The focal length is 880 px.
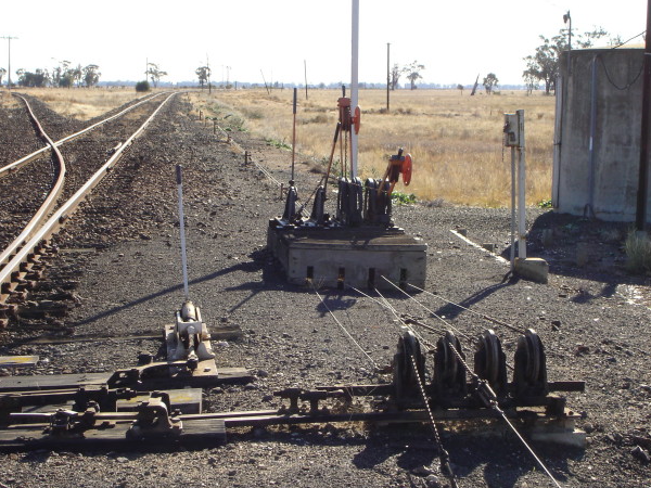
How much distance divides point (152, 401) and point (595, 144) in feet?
43.5

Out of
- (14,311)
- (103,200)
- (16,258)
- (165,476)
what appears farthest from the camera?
(103,200)

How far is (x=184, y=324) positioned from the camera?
20.7 feet

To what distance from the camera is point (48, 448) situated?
4.65 m

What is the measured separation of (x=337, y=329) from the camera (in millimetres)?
7204

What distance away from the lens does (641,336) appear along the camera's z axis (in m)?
7.36

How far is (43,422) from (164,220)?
8.39 m

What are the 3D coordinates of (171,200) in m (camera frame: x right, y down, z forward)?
(-2.66, -0.76, 15.28)

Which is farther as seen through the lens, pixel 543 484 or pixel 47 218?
pixel 47 218

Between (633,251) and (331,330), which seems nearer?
(331,330)

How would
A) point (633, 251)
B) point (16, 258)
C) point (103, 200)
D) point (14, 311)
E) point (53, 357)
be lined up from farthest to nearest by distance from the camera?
point (103, 200) → point (633, 251) → point (16, 258) → point (14, 311) → point (53, 357)

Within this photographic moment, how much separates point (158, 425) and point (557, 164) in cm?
1402

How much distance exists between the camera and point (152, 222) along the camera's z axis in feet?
42.6

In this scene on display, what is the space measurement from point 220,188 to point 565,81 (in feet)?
23.1

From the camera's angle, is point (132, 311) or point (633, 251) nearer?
point (132, 311)

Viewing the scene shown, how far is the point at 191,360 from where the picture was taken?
231 inches

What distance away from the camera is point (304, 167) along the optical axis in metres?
23.5

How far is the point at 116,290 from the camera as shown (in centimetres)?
860

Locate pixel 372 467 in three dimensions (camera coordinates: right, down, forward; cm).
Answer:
(24, 113, 443)

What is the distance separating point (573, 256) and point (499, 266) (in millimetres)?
3283

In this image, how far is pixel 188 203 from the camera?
50.1 ft

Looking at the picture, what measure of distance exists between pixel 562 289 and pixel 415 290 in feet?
7.23

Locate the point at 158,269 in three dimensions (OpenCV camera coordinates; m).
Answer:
(-1.81, 0.28, 9.61)
